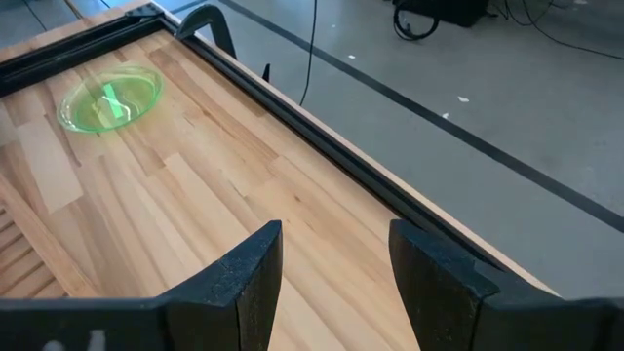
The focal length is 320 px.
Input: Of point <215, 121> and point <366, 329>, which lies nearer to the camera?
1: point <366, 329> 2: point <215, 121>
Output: 1
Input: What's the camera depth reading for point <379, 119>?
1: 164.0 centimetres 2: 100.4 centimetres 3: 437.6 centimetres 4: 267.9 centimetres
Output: 1
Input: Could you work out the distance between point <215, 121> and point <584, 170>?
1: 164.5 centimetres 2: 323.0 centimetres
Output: 1
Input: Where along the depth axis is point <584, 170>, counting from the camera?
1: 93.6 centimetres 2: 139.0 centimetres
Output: 2
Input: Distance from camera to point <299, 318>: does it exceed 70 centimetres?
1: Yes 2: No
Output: 2
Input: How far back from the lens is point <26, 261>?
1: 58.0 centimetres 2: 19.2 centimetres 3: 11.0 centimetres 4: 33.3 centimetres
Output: 4
